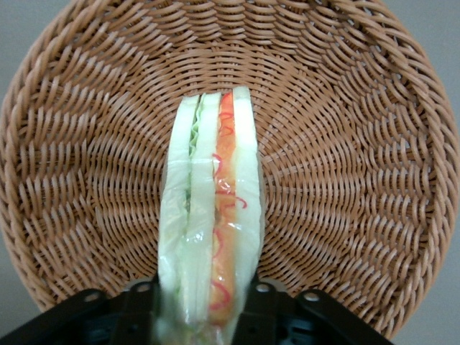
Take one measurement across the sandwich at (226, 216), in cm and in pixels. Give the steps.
Physical size ≈ 5.1 cm
Edge pixels: (160, 213), (263, 218)
Size in the image = √((263 - 160)² + (218 - 213)²) = 103 px
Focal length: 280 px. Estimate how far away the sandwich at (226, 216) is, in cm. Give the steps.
Depth = focal length · physical size / size in the image = 280 · 5.1 / 103 = 13.9 cm
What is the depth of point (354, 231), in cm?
21.7
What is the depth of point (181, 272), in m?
0.124
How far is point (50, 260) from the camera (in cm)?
19.6
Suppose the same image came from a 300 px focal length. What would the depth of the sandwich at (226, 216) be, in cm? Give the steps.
Depth = focal length · physical size / size in the image = 300 · 5.1 / 103 = 14.9 cm
